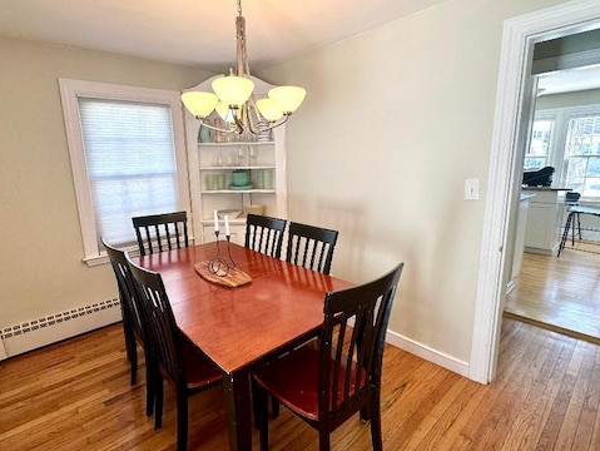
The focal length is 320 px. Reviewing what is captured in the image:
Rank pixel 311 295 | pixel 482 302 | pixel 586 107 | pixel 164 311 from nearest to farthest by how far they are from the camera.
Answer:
pixel 164 311
pixel 311 295
pixel 482 302
pixel 586 107

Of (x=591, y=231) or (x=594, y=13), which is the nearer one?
(x=594, y=13)

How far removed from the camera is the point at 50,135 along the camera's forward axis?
90.1 inches

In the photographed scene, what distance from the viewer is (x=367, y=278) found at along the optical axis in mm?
2676

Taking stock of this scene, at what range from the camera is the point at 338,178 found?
267 centimetres

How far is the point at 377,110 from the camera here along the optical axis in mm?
2321

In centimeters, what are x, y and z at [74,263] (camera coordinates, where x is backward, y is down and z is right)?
(-252, 32, -187)

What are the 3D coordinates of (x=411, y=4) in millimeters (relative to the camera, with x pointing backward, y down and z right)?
(-1918, -1328, 661)

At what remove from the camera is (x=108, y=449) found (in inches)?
61.6

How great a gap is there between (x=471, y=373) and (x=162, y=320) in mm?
1943

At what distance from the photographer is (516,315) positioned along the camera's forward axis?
116 inches

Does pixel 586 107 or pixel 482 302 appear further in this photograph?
pixel 586 107

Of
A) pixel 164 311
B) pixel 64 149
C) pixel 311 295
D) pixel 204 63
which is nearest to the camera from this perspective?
pixel 164 311

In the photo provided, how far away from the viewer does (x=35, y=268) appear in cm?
233

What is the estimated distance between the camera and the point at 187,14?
6.21ft

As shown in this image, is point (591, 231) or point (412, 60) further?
point (591, 231)

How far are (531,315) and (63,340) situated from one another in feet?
13.2

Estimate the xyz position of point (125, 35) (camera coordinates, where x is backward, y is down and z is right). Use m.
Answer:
(-2.15, -1.34, -1.24)

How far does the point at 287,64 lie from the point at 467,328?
2601mm

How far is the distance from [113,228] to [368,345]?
246 centimetres

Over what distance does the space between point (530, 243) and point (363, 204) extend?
11.9 ft

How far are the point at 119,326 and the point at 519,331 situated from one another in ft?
11.2

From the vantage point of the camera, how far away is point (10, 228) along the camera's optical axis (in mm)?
2199
